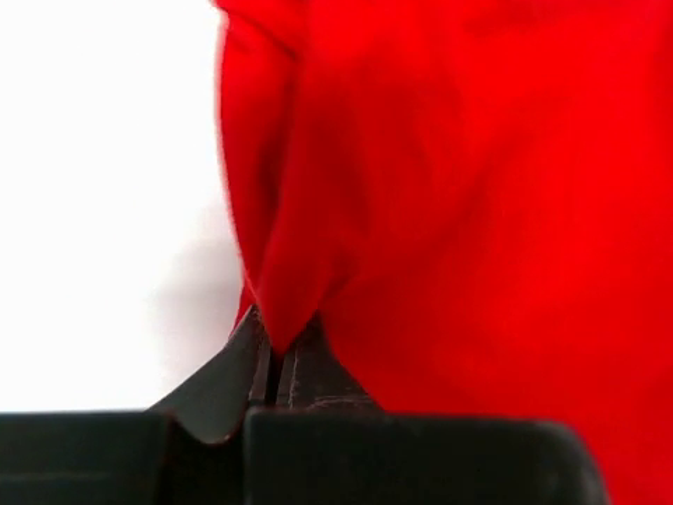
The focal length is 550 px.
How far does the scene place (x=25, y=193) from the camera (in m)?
0.182

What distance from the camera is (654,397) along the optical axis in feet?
0.645

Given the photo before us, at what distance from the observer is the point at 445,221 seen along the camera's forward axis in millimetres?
178

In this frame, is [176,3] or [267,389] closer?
[267,389]

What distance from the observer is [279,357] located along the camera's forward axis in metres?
0.104

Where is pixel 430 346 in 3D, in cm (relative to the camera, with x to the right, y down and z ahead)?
(3.1, 3.1, 18.4)

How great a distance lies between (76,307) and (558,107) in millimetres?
176

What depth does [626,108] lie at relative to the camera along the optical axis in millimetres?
179

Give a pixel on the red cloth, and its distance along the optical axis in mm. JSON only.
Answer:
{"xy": [500, 168], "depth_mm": 177}

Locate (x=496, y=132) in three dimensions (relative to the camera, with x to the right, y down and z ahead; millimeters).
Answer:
(50, -38, 175)

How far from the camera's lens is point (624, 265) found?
0.188m

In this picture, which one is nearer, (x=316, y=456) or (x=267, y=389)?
(x=316, y=456)

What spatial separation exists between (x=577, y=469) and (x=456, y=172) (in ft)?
0.485

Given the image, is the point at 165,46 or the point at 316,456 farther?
the point at 165,46

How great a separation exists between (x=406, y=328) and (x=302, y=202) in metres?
0.055

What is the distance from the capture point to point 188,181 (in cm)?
18.3

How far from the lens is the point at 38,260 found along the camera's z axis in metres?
0.187

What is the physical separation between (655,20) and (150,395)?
0.689ft
